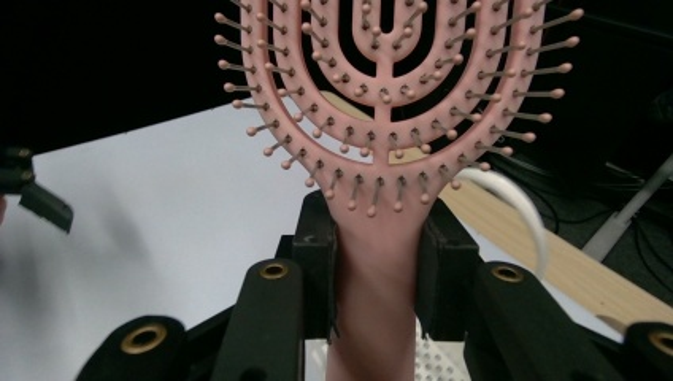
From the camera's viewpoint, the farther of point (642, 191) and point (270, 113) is point (642, 191).
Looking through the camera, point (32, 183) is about 259 mm away.
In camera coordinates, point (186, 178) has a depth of 414 mm.
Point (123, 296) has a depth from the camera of 296 mm.
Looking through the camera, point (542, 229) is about 185 mm away.
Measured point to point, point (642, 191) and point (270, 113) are 1772 mm apart.
